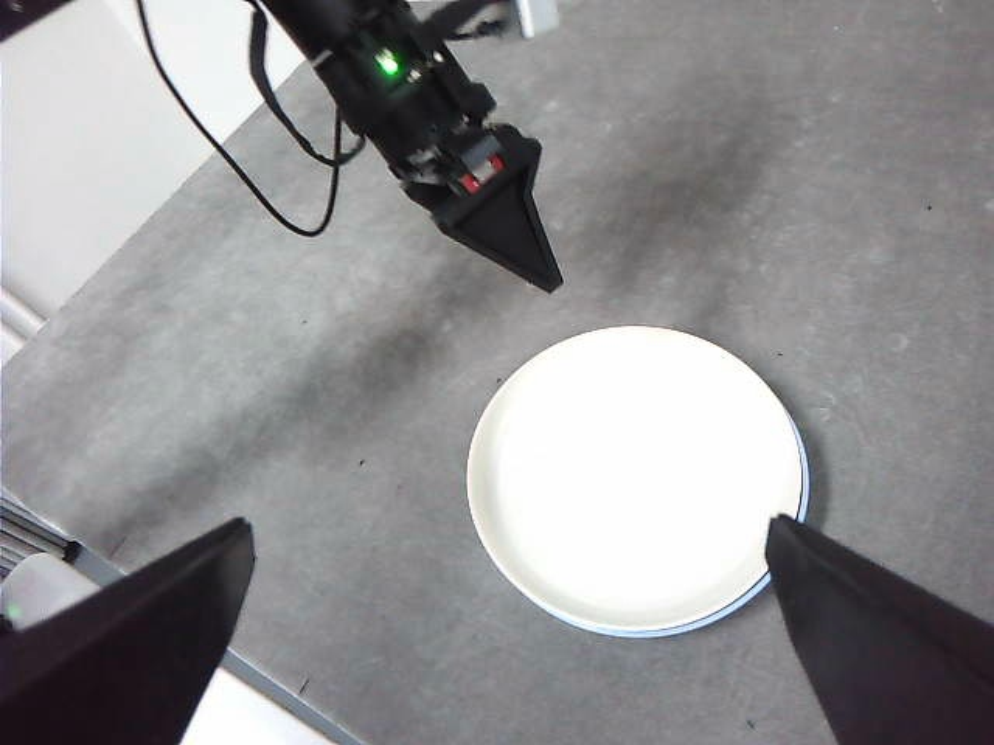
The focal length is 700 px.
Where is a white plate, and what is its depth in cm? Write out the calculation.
Position in the image: (637, 458)
Endpoints: (560, 616), (710, 343)
Span in pixels = √((710 − 560)² + (616 − 343)²) = 311 px
True span ≈ 20.1 cm
Distance from the camera = focal length × true span ÷ span in pixels = 700 × 20.1 ÷ 311 = 45.2 cm
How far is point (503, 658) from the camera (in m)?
0.42
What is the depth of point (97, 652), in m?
0.08
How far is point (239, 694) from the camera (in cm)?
45.4
